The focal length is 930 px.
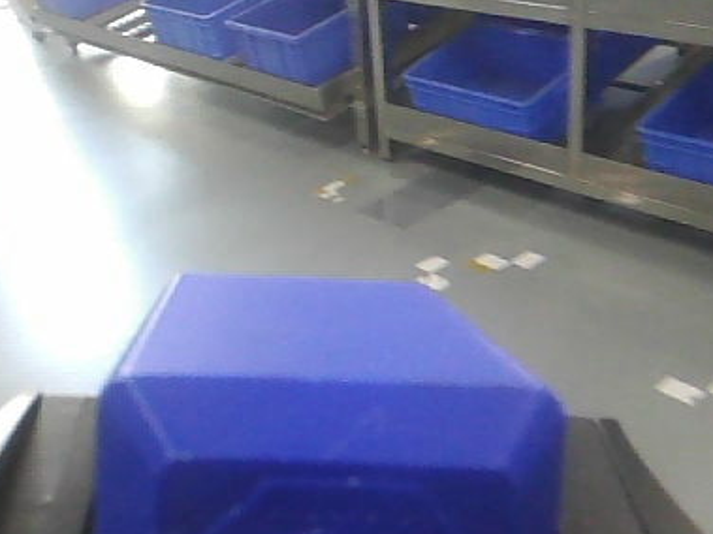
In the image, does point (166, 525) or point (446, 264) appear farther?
point (446, 264)

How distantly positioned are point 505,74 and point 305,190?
631mm

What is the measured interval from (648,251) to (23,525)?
212.4 centimetres

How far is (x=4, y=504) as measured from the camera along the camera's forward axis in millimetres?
89

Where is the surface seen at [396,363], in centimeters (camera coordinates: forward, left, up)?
(8.9, -0.4, -0.9)

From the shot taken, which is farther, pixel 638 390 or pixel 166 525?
pixel 638 390

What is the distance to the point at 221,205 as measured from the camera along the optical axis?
8.182 ft

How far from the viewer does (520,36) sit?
2.469 m

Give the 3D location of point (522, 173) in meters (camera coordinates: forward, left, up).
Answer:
(2.298, -0.403, 0.229)

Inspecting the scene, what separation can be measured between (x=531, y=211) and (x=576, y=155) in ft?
0.658

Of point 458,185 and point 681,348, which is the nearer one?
point 681,348

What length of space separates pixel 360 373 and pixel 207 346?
0.051ft

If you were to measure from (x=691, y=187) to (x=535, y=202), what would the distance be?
43.7cm

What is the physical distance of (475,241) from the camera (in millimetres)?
2204

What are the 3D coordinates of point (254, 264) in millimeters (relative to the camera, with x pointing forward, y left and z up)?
(2212, 245, 7)

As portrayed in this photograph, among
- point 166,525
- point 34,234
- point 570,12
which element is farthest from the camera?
point 34,234

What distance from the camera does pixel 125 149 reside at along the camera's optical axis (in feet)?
9.475

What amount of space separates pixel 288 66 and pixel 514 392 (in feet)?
8.597

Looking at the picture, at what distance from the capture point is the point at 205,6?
316.8cm

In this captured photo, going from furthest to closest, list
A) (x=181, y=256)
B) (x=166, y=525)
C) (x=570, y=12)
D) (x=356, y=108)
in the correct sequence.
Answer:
(x=356, y=108)
(x=181, y=256)
(x=570, y=12)
(x=166, y=525)

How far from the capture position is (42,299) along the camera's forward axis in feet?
7.040

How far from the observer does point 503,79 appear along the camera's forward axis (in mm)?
2570

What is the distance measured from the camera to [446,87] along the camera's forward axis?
236.6 cm
